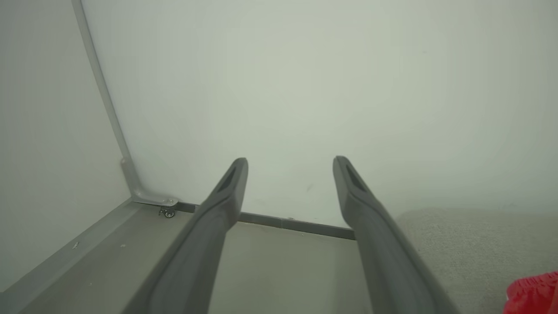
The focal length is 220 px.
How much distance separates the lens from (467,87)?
0.502 metres

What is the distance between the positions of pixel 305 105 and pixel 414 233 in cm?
41.3

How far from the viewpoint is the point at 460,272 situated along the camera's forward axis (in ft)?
0.926

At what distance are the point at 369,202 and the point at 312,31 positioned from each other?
1.861 feet

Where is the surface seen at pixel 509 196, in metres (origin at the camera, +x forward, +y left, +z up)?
(0.586, -0.661, -0.116)

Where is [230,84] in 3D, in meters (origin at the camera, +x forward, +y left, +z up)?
(0.662, 0.144, 0.219)

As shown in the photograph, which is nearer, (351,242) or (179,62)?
(179,62)

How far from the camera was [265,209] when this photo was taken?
0.852 metres

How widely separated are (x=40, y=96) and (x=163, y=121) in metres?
0.341

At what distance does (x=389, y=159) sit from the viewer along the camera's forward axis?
63.5 cm

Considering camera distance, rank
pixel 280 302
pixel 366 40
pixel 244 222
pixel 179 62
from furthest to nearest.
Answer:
pixel 244 222 → pixel 179 62 → pixel 280 302 → pixel 366 40

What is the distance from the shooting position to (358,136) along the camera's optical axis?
0.627m

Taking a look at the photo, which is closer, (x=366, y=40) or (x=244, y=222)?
(x=366, y=40)

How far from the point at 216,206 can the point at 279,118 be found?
0.602m

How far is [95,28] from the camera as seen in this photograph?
70.1 cm

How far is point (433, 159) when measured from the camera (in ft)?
1.970

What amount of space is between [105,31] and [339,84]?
2.565 ft

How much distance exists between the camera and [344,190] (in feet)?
0.310

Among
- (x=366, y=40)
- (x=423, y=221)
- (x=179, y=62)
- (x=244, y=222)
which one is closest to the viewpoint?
(x=423, y=221)

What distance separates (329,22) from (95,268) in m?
1.051

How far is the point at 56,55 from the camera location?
0.636m

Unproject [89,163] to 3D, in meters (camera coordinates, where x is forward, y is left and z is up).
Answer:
(0.760, 0.677, -0.026)

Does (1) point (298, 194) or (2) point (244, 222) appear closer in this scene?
(1) point (298, 194)
